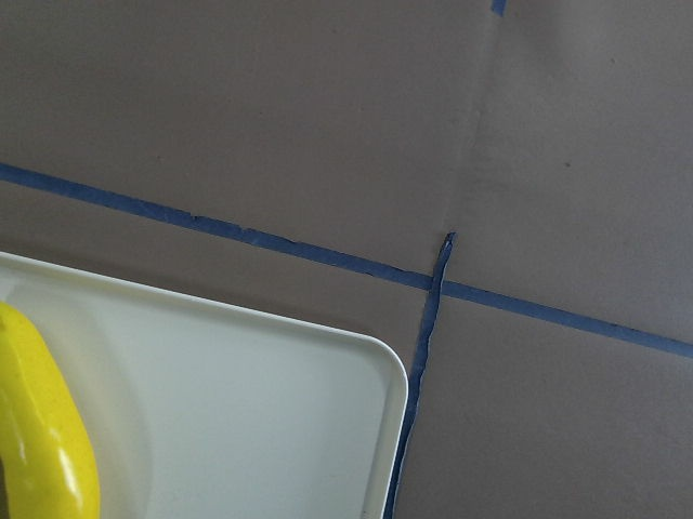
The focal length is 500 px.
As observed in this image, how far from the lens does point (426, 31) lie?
14.19 inches

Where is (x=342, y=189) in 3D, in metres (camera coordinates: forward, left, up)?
(0.341, 0.003, 0.049)

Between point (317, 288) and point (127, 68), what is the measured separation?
0.614 feet

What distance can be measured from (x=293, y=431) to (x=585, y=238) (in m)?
0.248

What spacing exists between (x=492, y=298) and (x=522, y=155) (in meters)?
0.108

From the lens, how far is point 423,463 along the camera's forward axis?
0.334 m

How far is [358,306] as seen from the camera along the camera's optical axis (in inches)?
13.22

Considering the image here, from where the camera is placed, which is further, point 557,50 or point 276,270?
point 557,50

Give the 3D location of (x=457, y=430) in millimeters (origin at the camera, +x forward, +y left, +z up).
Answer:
(340, -75, -114)

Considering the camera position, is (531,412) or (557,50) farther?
(557,50)

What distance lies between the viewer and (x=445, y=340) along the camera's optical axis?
0.344 m

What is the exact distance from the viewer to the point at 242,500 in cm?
31.0

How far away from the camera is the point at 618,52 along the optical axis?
387 mm

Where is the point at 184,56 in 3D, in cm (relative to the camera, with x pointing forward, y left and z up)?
(33.0, 10.6, 13.5)

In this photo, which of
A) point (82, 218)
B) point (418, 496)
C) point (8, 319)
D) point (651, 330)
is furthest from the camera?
point (651, 330)

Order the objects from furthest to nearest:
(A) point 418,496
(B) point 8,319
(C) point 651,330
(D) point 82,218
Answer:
(C) point 651,330 → (A) point 418,496 → (D) point 82,218 → (B) point 8,319

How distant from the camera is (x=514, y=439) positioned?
1.139 ft

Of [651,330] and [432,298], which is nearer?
[432,298]

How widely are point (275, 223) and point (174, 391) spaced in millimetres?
123

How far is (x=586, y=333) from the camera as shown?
0.363 m

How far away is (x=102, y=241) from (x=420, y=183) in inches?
8.29

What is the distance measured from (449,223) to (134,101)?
0.223m

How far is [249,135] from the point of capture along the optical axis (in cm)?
33.3
